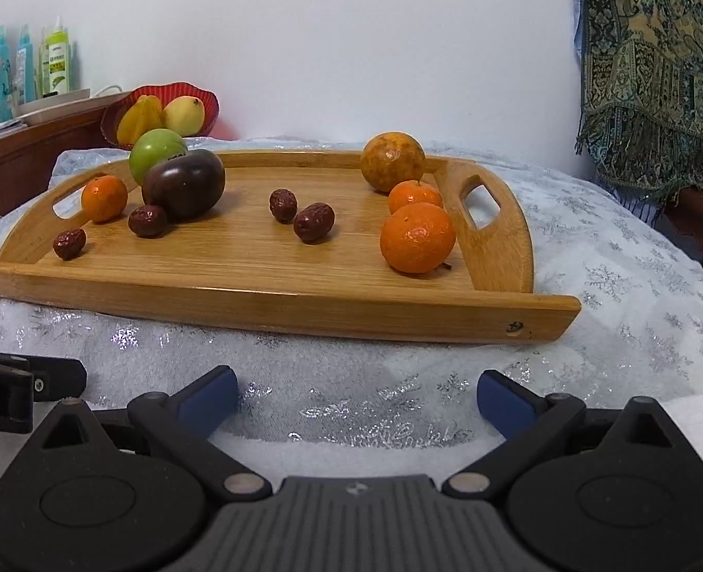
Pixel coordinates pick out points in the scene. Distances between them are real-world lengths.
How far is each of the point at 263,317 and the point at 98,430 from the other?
0.351ft

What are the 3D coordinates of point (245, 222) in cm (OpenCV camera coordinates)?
(-7.5, -4.5, 26.4)

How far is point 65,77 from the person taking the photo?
21.49 inches

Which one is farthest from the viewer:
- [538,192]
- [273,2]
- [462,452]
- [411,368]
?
[273,2]

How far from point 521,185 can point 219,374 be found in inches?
16.14

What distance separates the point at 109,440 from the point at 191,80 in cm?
81.7

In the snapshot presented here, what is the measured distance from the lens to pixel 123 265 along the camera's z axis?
21.1 centimetres

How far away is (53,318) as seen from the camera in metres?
0.178

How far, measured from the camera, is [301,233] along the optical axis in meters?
0.230

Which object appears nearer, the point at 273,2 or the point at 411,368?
the point at 411,368

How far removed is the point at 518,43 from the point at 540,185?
37.5 centimetres

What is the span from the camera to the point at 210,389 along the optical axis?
0.360 ft

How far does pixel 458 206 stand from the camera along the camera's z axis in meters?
0.278

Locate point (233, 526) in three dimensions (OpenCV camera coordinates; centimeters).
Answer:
(-1.7, 3.5, 4.6)

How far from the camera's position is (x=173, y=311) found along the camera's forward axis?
0.173 m

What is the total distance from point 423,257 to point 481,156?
1.381ft

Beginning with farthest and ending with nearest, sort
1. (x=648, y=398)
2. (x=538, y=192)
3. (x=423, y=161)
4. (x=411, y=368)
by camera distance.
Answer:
(x=538, y=192), (x=423, y=161), (x=411, y=368), (x=648, y=398)

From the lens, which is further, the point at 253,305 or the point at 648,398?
the point at 253,305

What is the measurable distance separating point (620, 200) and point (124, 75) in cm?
105.0

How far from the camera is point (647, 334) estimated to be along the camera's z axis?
0.180 metres

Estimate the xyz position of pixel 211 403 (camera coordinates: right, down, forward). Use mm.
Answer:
(-43, 36, 109)

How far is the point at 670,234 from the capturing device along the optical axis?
515mm

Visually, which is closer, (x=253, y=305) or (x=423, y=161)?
(x=253, y=305)
